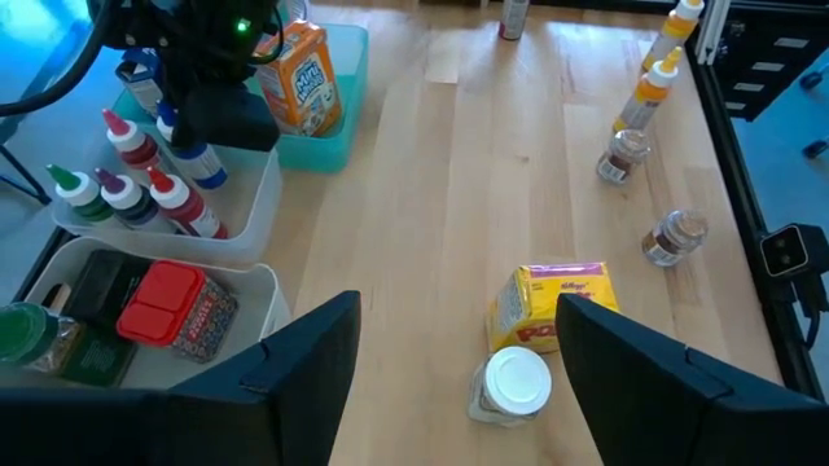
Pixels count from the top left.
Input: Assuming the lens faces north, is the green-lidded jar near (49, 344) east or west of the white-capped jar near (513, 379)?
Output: West
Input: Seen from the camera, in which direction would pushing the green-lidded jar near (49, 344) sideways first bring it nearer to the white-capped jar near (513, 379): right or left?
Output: Right
